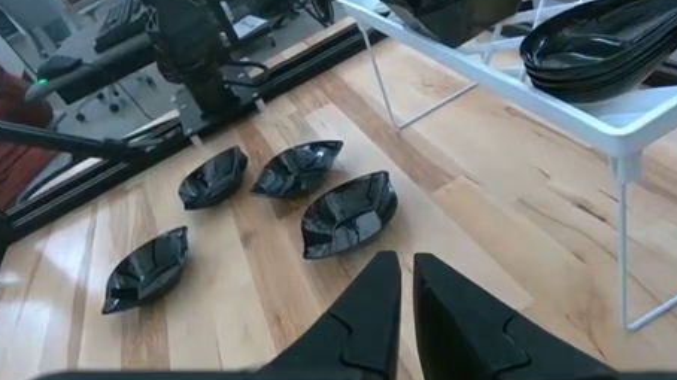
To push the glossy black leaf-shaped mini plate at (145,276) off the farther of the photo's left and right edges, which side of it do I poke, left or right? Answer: Left
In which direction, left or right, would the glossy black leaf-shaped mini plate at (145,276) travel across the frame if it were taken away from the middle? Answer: Left
